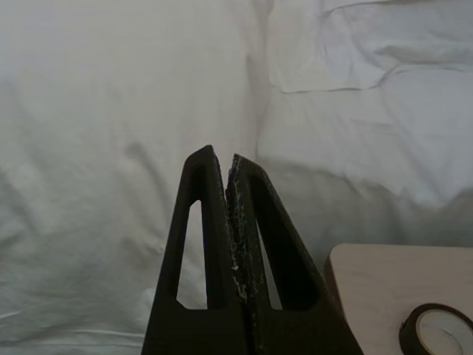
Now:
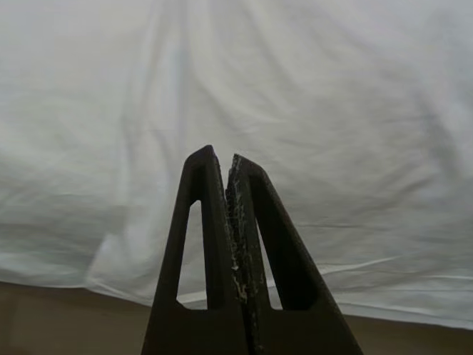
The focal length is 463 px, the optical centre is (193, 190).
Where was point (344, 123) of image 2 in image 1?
out of view
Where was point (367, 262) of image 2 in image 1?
out of view
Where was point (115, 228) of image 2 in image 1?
out of view
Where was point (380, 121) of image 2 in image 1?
out of view
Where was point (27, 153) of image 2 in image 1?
out of view
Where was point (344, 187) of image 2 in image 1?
out of view
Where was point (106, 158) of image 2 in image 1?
out of view
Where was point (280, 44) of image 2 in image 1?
out of view
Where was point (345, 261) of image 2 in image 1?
out of view
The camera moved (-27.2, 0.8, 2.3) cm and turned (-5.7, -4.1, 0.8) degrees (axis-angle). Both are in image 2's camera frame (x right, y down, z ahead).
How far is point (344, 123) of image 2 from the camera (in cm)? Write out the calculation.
Match in image 1: out of view, so can't triangulate
Estimated depth ≈ 31.2 cm
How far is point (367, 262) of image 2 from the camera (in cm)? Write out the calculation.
Match in image 1: out of view, so can't triangulate
Estimated depth ≈ 37.5 cm
